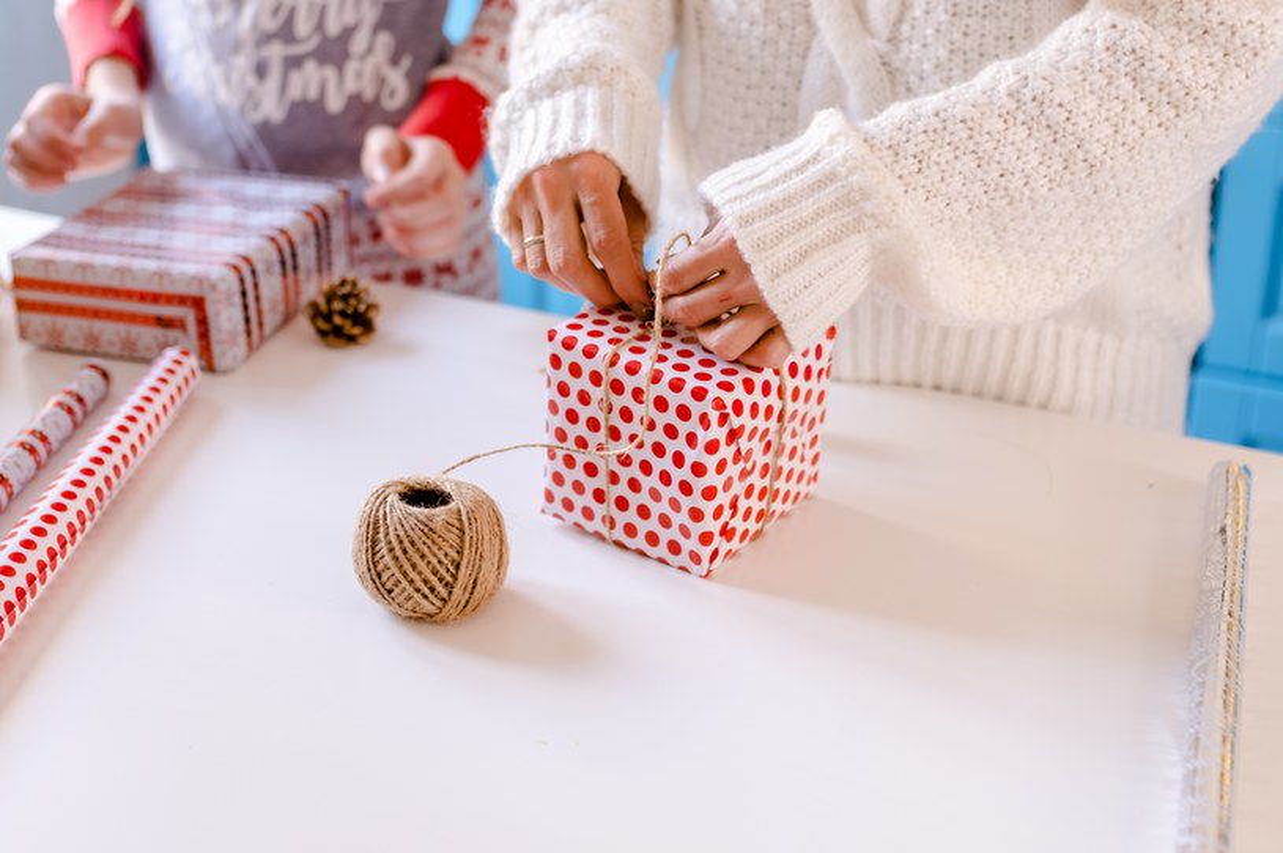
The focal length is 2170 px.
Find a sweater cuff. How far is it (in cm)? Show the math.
Position in the image: (806, 224)
Edges: (816, 117), (816, 340)
Size in pixels = 340 - 117 = 223 px
True size ≈ 11.0 cm
Distance from the camera = focal length × true size / size in pixels = 2170 × 11.0 / 223 = 107.0 cm
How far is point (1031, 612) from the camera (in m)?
1.08
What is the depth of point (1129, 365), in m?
1.28
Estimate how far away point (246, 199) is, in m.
1.40
